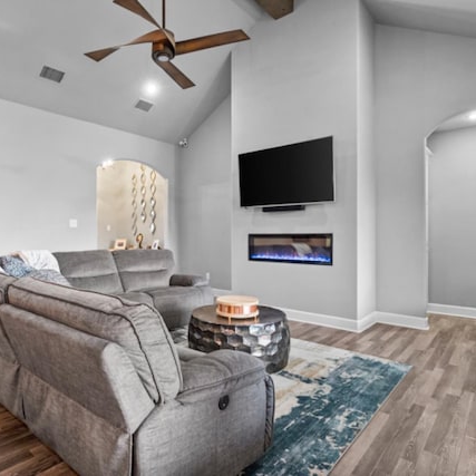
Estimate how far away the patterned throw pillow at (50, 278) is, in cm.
322.3
